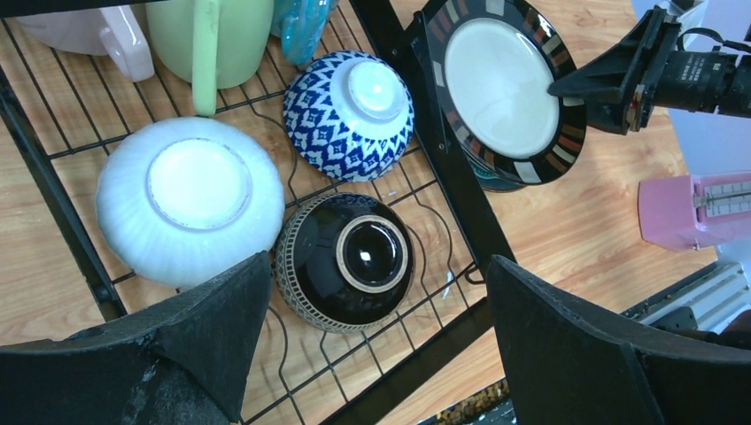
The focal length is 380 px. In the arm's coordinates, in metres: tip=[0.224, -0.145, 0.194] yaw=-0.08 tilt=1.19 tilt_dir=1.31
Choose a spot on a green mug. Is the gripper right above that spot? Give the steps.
Green mug: at (210, 49)
Where the gripper would land: (301, 283)
Gap right in the image ≈ -0.074 m
Gap up in the image ≈ 0.131 m
Image right, in the arm's axes = (cos(yaw), sin(yaw)) = (cos(-0.08), sin(-0.08)) = (0.997, -0.080)
Image up, in the arm's axes = (-sin(yaw), cos(yaw)) = (0.080, 0.997)
Move = gap right · image right + gap up · image up = -0.074 · (0.997, -0.080) + 0.131 · (0.080, 0.997) = (-0.063, 0.137) m
Target = tip + move = (0.224, -0.145) + (-0.063, 0.137) = (0.161, -0.008) m
Distance to move = √((-0.063)² + 0.137²) = 0.151 m
Lined up (within 0.02 m)? 0.151 ≥ 0.02, so no
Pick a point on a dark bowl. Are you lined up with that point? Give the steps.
Dark bowl: at (345, 257)
Where the gripper would land: (301, 283)
Gap right in the image ≈ 0.023 m
Gap up in the image ≈ 0.017 m
Image right, in the arm's axes = (cos(yaw), sin(yaw)) = (cos(-0.08), sin(-0.08)) = (0.997, -0.080)
Image up, in the arm's axes = (-sin(yaw), cos(yaw)) = (0.080, 0.997)
Move = gap right · image right + gap up · image up = 0.023 · (0.997, -0.080) + 0.017 · (0.080, 0.997) = (0.024, 0.015) m
Target = tip + move = (0.224, -0.145) + (0.024, 0.015) = (0.248, -0.130) m
Distance to move = √(0.024² + 0.015²) = 0.028 m
Lined up (within 0.02 m)? 0.028 ≥ 0.02, so no
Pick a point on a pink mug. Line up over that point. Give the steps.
Pink mug: at (66, 31)
Where the gripper would land: (301, 283)
Gap right in the image ≈ -0.163 m
Gap up in the image ≈ 0.158 m
Image right, in the arm's axes = (cos(yaw), sin(yaw)) = (cos(-0.08), sin(-0.08)) = (0.997, -0.080)
Image up, in the arm's axes = (-sin(yaw), cos(yaw)) = (0.080, 0.997)
Move = gap right · image right + gap up · image up = -0.163 · (0.997, -0.080) + 0.158 · (0.080, 0.997) = (-0.150, 0.171) m
Target = tip + move = (0.224, -0.145) + (-0.150, 0.171) = (0.074, 0.026) m
Distance to move = √((-0.150)² + 0.171²) = 0.227 m
Lined up before moving (within 0.02 m)? 0.227 ≥ 0.02, so no
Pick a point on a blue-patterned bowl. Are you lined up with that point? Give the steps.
Blue-patterned bowl: at (348, 99)
Where the gripper would land: (301, 283)
Gap right in the image ≈ 0.022 m
Gap up in the image ≈ 0.136 m
Image right, in the arm's axes = (cos(yaw), sin(yaw)) = (cos(-0.08), sin(-0.08)) = (0.997, -0.080)
Image up, in the arm's axes = (-sin(yaw), cos(yaw)) = (0.080, 0.997)
Move = gap right · image right + gap up · image up = 0.022 · (0.997, -0.080) + 0.136 · (0.080, 0.997) = (0.033, 0.134) m
Target = tip + move = (0.224, -0.145) + (0.033, 0.134) = (0.257, -0.011) m
Distance to move = √(0.033² + 0.134²) = 0.138 m
Lined up (within 0.02 m)? 0.138 ≥ 0.02, so no
